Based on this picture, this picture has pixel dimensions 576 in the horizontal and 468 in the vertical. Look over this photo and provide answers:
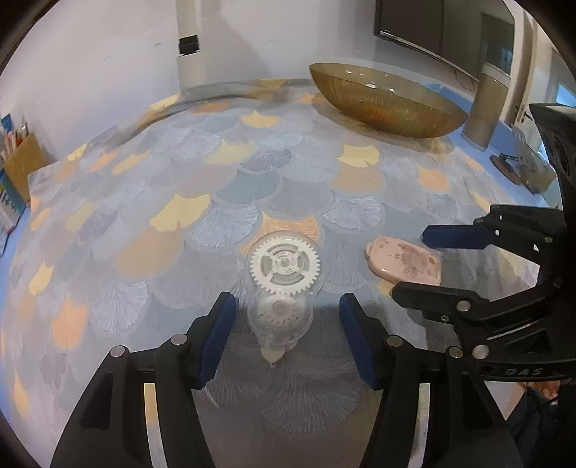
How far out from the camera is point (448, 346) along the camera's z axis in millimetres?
97

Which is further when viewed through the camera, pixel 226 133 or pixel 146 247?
pixel 226 133

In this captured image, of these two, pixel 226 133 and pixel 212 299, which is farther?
pixel 226 133

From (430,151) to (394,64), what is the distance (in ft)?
1.230

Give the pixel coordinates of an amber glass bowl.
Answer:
[385,99]

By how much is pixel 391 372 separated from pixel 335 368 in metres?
0.043

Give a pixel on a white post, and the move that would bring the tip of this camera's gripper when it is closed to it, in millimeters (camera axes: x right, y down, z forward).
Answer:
(189,61), offset (-136, -288, 84)

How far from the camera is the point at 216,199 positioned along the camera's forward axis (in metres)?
0.170

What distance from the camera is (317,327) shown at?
4.35 inches

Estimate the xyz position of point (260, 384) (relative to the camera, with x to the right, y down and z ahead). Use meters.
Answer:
(-0.012, 0.071, 0.092)

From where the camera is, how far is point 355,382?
9.1 cm

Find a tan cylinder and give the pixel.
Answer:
(486, 104)

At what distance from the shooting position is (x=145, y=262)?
13.3 cm

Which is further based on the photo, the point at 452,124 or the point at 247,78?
the point at 247,78

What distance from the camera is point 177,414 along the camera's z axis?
0.041 metres

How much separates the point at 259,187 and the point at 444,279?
160 mm

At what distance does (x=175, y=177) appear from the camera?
190 millimetres

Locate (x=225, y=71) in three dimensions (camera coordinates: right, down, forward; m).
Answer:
(-0.109, -0.308, 0.305)

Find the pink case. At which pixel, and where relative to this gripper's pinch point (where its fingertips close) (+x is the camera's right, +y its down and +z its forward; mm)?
[405, 263], offset (79, -20, -1)

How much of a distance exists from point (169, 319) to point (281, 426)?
8.5cm

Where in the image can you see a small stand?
[505, 169]

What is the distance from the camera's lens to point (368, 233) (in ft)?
0.490
